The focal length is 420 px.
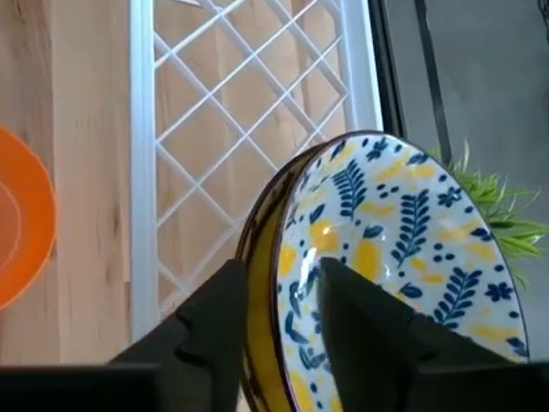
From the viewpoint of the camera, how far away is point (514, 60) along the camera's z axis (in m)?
2.55

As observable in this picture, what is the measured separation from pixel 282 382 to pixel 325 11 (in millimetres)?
433

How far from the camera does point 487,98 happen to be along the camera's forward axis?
91.35 inches

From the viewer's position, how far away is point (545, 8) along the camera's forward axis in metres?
2.89

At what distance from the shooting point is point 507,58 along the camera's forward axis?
2523 mm

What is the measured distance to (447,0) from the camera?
2.31 metres

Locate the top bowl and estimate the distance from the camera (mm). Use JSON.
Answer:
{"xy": [407, 254], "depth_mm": 179}

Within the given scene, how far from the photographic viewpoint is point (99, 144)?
11.81 inches

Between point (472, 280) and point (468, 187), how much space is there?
160 millimetres

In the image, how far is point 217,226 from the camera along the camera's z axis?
33.9 cm

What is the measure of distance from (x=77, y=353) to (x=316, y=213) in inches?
7.98

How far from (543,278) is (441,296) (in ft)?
8.00

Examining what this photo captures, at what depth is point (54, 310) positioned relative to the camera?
10.45 inches

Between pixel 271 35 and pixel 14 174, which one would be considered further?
pixel 271 35

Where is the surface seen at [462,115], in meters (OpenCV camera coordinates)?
(0.933, -0.454, 2.171)

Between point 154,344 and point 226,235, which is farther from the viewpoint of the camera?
point 226,235

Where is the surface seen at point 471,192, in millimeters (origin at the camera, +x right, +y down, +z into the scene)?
(139, -10, 310)

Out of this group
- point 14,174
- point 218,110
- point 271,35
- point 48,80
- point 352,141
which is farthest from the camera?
point 271,35
